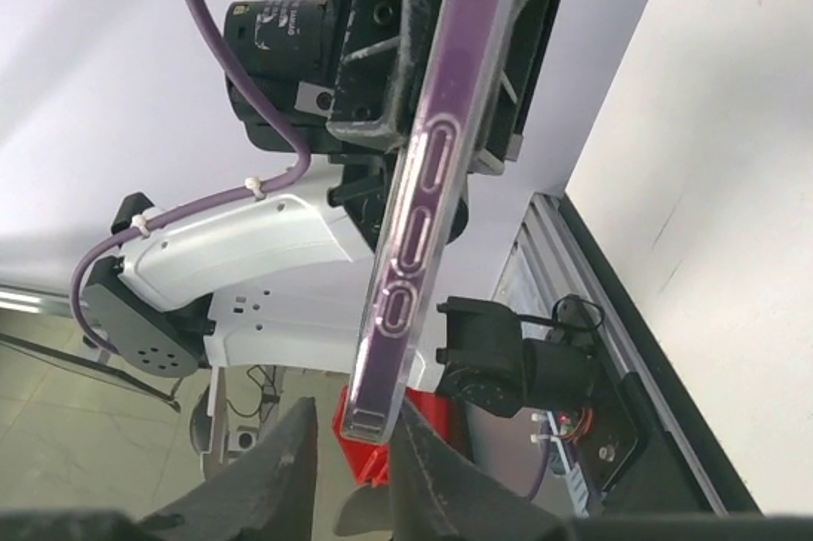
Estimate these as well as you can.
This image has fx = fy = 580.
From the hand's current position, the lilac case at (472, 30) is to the right.
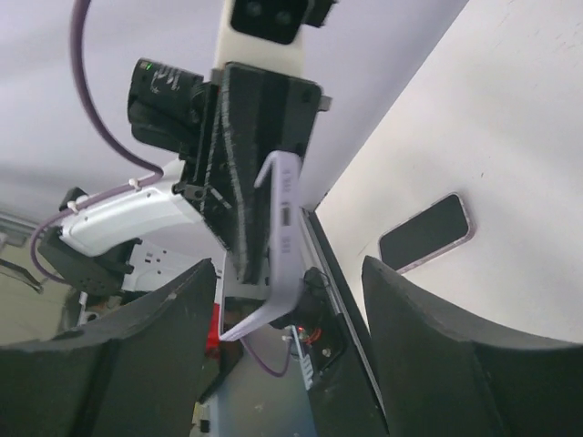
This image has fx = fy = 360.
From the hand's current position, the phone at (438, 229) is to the right.
